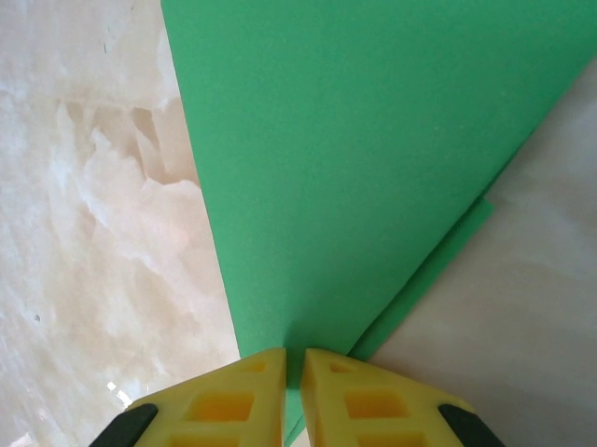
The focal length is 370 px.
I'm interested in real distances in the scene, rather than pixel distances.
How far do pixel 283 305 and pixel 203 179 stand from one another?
4.0cm

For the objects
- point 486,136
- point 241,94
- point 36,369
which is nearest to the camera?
point 486,136

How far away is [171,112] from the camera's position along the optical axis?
0.101 metres

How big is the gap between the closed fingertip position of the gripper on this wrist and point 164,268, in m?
0.052

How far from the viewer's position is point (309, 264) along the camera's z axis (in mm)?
86

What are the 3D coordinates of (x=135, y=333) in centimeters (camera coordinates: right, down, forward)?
(-5.7, 3.7, 12.8)

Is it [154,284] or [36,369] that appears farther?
[36,369]

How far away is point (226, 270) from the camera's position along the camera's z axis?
100 millimetres

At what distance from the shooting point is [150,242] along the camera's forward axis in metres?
0.115

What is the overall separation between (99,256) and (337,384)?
102 millimetres

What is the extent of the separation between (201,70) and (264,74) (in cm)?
1.9

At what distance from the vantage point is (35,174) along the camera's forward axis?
144 mm

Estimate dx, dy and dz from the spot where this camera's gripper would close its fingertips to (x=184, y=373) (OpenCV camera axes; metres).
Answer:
(-0.038, 0.012, 0.025)

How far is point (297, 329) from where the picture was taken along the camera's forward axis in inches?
3.59

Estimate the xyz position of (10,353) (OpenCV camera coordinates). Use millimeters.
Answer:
(-149, 65, 188)

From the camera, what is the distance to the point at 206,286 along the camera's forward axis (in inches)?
4.15

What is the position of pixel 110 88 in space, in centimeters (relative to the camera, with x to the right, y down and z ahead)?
(-5.8, -4.3, 11.2)

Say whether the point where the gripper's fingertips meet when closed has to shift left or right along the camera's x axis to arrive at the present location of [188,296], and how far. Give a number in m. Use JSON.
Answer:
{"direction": "left", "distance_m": 0.034}

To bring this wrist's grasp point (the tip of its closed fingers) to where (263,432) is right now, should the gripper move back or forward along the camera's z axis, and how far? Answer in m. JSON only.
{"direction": "back", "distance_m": 0.037}

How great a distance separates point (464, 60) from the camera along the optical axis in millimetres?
62

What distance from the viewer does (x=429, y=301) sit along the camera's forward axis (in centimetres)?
7.3

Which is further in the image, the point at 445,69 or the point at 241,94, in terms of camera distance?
the point at 241,94

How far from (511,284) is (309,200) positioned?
43 millimetres

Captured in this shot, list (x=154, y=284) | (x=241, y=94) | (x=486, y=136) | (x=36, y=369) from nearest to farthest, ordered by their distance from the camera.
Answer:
(x=486, y=136) < (x=241, y=94) < (x=154, y=284) < (x=36, y=369)

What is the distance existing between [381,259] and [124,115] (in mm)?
89

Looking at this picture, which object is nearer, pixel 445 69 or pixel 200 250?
pixel 445 69

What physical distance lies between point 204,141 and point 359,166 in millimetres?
43
